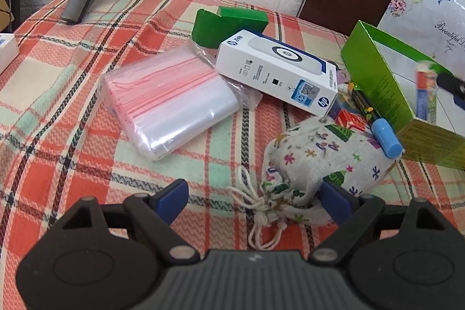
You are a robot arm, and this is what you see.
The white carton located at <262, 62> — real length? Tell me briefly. Roughly 11 centimetres at its longest.
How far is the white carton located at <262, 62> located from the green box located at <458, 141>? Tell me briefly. It's about 28 centimetres.
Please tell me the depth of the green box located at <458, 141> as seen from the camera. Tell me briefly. Maybe 23 centimetres.
